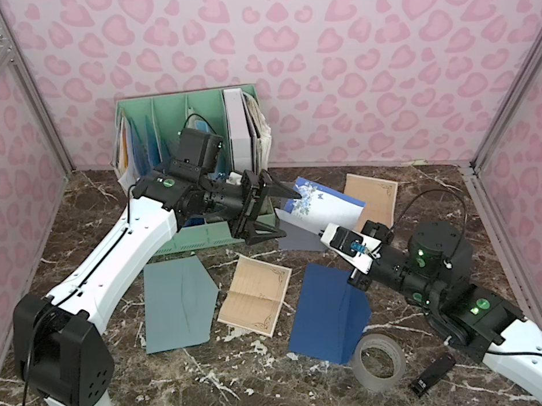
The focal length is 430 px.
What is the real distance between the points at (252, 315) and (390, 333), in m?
0.297
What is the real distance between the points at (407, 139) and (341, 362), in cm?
65.6
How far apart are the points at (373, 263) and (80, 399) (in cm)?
41.4
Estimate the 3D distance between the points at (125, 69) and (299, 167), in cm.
53.3
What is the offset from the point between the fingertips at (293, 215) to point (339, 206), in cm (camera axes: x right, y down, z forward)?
8.1, -1.6, 0.3
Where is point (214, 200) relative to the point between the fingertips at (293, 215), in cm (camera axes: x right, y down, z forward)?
-13.0, -2.5, -6.0
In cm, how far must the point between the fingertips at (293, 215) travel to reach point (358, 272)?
16.4
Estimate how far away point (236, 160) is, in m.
0.978
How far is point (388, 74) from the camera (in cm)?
105.9
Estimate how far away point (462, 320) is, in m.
0.528
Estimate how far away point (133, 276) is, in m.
0.529
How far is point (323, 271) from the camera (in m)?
1.018
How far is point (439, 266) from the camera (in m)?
0.535
